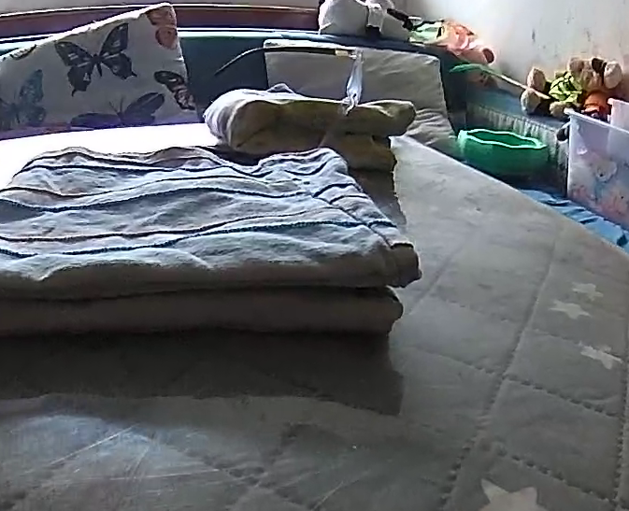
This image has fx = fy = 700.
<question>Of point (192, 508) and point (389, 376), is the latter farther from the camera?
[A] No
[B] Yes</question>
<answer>[B] Yes</answer>
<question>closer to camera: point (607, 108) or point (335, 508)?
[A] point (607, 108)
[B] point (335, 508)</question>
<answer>[B] point (335, 508)</answer>
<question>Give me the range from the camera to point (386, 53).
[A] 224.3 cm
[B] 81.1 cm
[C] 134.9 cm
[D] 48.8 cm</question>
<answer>[A] 224.3 cm</answer>
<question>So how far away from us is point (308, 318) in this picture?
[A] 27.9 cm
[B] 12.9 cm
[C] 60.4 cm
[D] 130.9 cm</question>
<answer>[A] 27.9 cm</answer>
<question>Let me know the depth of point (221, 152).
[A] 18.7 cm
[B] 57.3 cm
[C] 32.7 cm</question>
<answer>[B] 57.3 cm</answer>
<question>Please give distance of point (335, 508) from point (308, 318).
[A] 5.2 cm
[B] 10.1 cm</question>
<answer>[B] 10.1 cm</answer>
